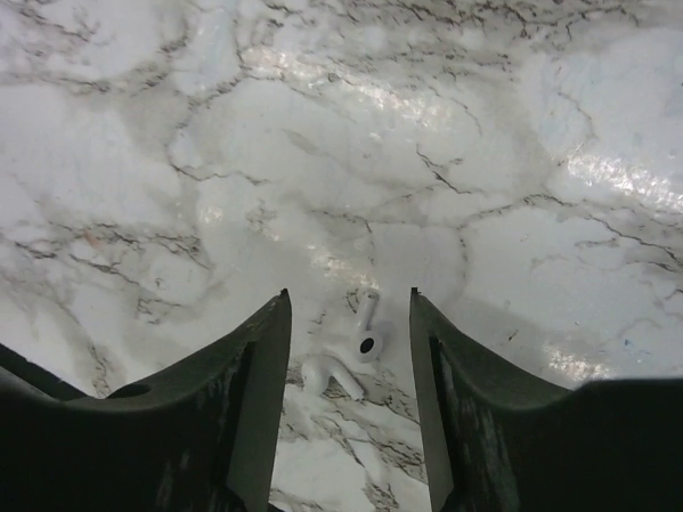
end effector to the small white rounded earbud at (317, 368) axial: 0.014 metres
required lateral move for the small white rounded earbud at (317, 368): left
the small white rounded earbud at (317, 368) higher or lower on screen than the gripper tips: lower
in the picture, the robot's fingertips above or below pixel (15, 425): above
